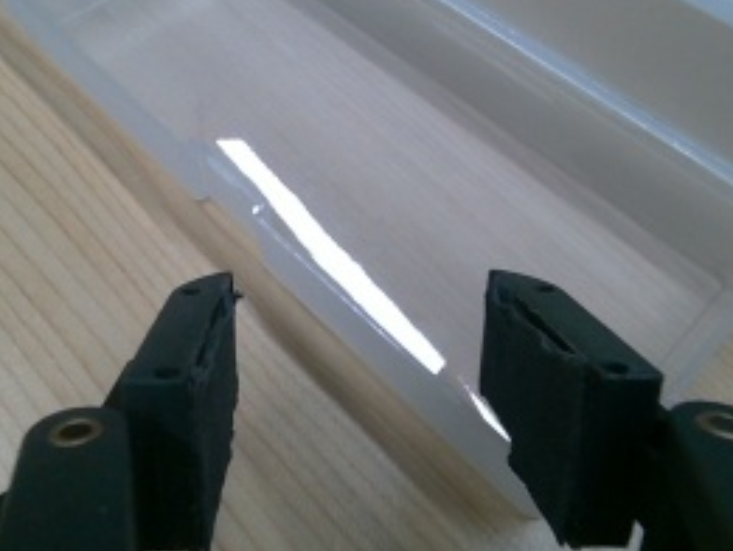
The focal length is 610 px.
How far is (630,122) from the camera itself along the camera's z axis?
0.522ft

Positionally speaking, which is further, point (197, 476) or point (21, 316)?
point (21, 316)

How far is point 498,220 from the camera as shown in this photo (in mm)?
141

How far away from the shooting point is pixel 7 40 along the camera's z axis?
0.514ft

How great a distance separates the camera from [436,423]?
117mm

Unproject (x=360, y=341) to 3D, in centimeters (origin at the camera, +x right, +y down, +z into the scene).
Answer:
(-0.1, 1.3, 12.3)

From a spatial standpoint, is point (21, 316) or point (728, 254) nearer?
point (21, 316)

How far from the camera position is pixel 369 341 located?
12.4 cm

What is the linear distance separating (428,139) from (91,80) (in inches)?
3.46

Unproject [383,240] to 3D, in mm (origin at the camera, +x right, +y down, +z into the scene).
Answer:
(3, -8, 136)

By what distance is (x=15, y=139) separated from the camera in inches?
5.54

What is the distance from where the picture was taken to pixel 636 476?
0.074 meters

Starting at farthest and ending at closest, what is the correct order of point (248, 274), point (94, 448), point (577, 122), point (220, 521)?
point (577, 122)
point (248, 274)
point (220, 521)
point (94, 448)

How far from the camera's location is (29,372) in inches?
4.47

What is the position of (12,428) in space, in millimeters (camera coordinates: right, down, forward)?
(-67, 29, 108)

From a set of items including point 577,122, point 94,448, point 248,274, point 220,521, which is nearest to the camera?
point 94,448

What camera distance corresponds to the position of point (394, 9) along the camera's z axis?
0.174 m

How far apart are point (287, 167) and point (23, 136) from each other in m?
0.066

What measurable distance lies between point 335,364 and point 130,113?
0.272 feet

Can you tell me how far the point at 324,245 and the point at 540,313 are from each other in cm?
6.0

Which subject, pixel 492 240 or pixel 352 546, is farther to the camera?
pixel 492 240

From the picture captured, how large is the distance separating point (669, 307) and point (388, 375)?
0.062m

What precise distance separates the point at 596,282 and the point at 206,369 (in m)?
0.092
